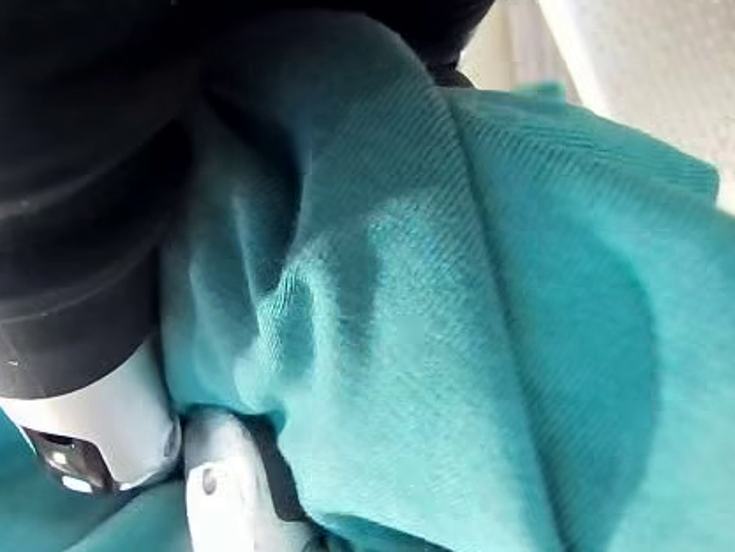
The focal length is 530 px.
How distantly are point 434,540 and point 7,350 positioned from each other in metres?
0.054

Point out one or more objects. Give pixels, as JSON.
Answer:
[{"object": "cloth", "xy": [489, 365]}]

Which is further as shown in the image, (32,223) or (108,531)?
(108,531)

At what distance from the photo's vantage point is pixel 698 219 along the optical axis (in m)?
0.061

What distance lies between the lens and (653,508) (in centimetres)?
6.5

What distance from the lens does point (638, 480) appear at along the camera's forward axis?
0.214 ft

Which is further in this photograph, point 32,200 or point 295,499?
point 295,499

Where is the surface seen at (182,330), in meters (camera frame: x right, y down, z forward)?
(-0.023, 0.007, 0.065)

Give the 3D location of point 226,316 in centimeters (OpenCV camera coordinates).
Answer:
(-1.7, 0.5, 6.1)

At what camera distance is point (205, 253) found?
0.060 m

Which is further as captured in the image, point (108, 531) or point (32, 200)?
point (108, 531)

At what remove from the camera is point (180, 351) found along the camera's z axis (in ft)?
0.222

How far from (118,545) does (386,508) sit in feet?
0.163

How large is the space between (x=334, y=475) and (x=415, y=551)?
1.7 cm

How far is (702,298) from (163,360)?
0.210 feet

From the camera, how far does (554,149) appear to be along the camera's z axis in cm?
5.9

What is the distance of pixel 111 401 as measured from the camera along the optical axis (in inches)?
2.58

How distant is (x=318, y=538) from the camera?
0.077 m
